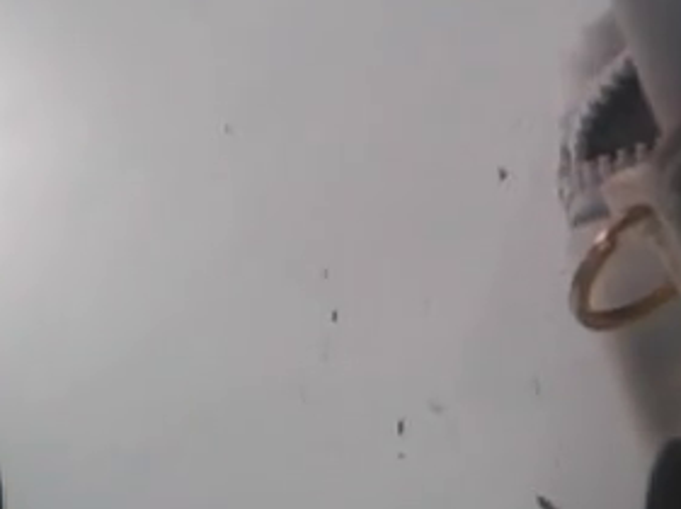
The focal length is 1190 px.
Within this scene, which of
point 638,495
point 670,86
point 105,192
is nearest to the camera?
point 670,86

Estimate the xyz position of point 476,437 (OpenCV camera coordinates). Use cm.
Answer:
(2.9, 3.9, 25.6)

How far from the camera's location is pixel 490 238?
0.896ft

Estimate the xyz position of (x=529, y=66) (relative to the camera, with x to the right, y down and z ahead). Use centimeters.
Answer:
(4.5, -4.5, 28.6)

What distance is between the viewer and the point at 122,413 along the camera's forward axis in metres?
0.30

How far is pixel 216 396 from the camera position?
292 mm

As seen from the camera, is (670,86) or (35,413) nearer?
(670,86)

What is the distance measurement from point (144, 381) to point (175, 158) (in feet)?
0.21

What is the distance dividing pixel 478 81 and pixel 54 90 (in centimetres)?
14.3

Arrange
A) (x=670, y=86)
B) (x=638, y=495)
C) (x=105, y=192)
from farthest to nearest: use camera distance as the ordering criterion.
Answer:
1. (x=105, y=192)
2. (x=638, y=495)
3. (x=670, y=86)

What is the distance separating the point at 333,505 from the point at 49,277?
118 millimetres

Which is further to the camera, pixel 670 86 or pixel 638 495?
pixel 638 495

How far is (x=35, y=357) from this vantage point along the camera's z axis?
327 millimetres

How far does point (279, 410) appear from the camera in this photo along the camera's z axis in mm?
282

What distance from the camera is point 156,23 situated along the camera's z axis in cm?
35.4

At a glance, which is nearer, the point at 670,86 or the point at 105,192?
the point at 670,86

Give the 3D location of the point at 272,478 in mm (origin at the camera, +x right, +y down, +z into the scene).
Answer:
(-16, 52, 276)

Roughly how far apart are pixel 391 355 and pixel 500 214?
4.1cm

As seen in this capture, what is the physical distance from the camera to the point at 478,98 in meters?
0.29

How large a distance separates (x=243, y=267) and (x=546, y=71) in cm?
8.9

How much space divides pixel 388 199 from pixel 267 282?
1.46 inches

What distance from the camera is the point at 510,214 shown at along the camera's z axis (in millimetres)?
273

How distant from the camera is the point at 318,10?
325mm
